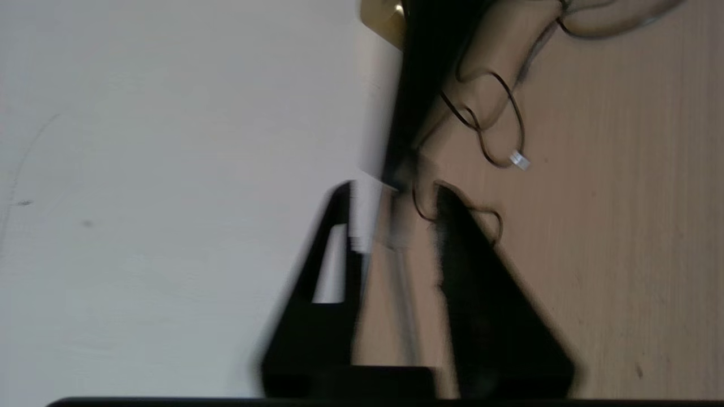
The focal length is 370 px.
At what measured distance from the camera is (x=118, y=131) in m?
0.370

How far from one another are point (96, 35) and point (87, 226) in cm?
19.1

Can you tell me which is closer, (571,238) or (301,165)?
(571,238)

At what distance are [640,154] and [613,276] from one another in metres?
0.106

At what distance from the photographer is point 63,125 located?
345 mm

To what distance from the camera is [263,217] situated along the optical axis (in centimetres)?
45.8

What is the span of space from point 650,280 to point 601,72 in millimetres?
203

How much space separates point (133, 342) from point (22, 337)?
8.7 centimetres

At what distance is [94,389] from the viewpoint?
0.352 meters

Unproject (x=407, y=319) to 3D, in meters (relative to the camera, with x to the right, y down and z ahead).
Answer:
(0.058, 0.145, 0.474)

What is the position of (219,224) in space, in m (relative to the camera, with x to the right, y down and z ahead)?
(-0.166, 0.020, 0.426)

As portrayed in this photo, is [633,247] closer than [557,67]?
Yes

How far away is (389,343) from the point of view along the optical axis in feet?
1.600

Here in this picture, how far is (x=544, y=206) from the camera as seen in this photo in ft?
1.202

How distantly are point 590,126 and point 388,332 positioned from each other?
1.119 feet

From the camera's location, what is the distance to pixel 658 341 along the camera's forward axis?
10.57 inches

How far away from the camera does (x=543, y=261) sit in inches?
13.90

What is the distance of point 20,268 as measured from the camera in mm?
323

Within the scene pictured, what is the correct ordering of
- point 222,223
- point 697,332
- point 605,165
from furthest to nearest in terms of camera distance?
1. point 222,223
2. point 605,165
3. point 697,332

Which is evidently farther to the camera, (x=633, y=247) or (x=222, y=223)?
(x=222, y=223)

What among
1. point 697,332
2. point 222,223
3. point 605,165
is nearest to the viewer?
point 697,332

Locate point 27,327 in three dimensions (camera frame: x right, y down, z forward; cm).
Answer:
(-29.9, 10.8, 32.4)

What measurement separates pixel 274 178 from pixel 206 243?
0.113 m
